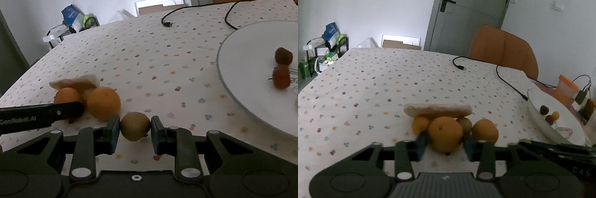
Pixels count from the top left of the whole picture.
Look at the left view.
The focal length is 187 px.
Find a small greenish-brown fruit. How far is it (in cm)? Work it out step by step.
Position in the image: (134, 127)
Endpoints: (135, 111), (135, 141)
Apparent span = 141 - 111 = 30 px
Real span ~ 2.2 cm
Depth = focal length * real span / apparent span = 187 * 2.2 / 30 = 13.7 cm
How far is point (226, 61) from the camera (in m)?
0.17
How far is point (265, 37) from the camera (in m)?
0.20
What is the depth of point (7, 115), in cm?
11.5
